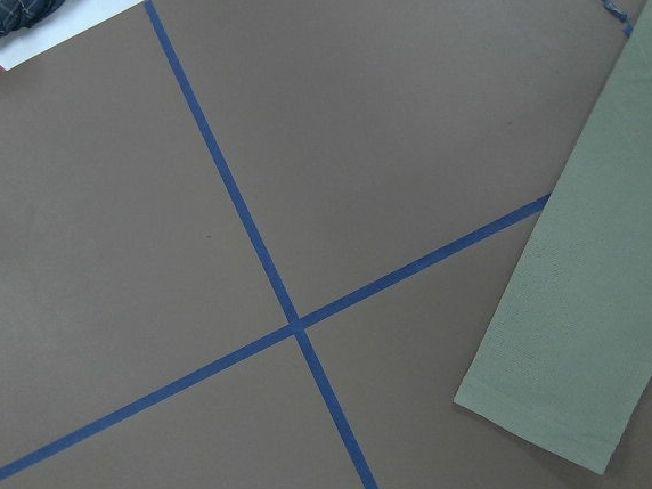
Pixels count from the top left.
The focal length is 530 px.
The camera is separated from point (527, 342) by 17.3 inches.
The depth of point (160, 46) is 21.8 inches.
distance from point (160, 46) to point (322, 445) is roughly 16.8 inches
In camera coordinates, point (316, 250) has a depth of 18.8 inches.
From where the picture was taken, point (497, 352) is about 17.3 inches away.
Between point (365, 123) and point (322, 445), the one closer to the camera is point (322, 445).
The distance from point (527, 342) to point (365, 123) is 9.5 inches.
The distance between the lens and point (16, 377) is 18.7 inches.
